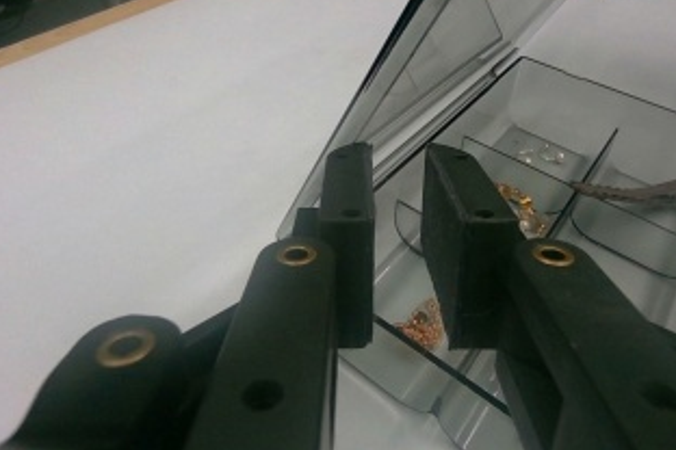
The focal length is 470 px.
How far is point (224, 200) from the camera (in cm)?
23.5
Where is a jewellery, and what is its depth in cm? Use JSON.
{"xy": [423, 327], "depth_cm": 17.9}
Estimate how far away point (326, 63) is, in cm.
33.4
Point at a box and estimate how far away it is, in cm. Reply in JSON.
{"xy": [553, 130], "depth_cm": 26.8}
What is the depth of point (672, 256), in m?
0.21
